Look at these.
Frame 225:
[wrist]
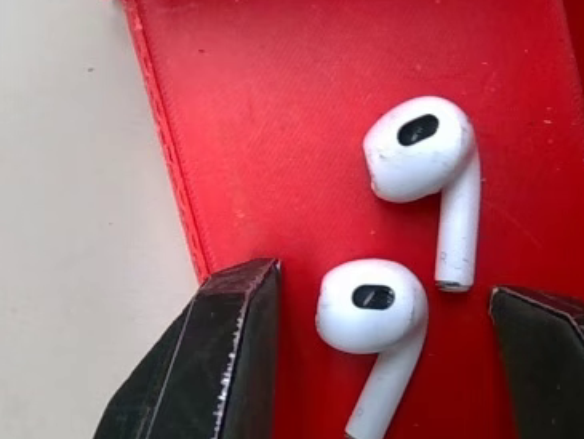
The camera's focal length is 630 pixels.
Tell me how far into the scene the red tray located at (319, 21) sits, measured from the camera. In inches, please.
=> About 4.2 inches from the camera.
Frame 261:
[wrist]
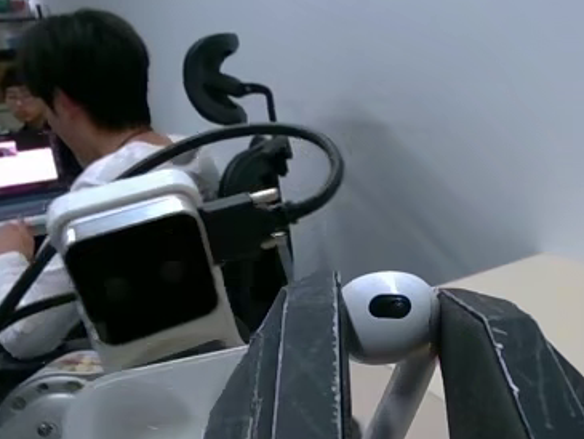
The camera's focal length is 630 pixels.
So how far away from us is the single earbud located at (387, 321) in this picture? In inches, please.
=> I'd say 3.8 inches.
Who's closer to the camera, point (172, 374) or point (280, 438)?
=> Point (280, 438) is closer to the camera.
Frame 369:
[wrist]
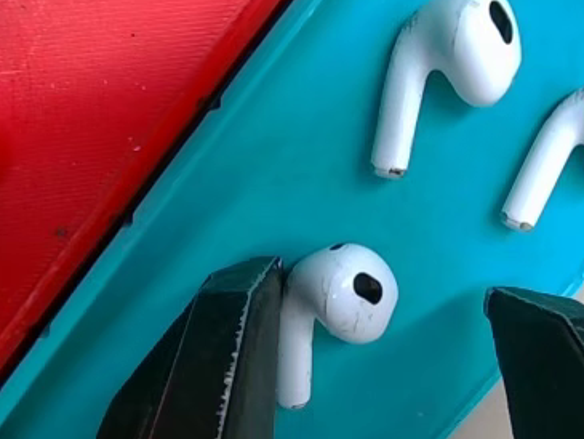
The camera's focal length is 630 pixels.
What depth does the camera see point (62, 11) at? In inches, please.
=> Maybe 3.5 inches.
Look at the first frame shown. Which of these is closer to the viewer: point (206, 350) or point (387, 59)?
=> It looks like point (206, 350) is nearer.
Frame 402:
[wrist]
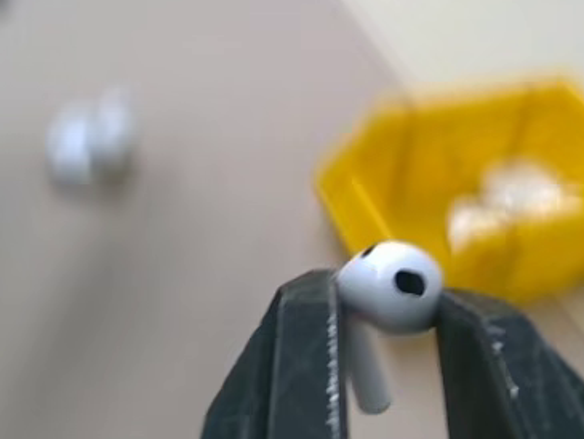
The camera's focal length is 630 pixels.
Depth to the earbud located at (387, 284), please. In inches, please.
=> Somewhere near 3.7 inches.
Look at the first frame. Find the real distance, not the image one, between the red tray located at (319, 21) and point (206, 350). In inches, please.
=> Close to 2.4 inches.
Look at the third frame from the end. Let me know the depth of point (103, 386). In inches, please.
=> That's 6.5 inches.
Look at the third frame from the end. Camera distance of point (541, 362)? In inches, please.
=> I'd say 2.7 inches.
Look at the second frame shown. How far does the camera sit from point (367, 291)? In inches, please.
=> I'd estimate 4.0 inches.
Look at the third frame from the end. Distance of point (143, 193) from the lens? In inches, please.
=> Somewhere near 7.8 inches.
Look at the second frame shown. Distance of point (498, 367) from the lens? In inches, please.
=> Its depth is about 2.7 inches.
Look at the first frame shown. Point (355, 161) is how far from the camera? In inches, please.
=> Depth: 4.2 inches.
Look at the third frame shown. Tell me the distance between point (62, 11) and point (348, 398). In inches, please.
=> I get 2.9 inches.
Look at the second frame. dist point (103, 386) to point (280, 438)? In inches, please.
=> approx 4.6 inches
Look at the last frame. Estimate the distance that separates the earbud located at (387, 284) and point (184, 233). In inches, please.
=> About 10.7 inches apart.
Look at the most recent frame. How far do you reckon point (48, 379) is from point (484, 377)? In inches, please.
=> Just about 10.3 inches.
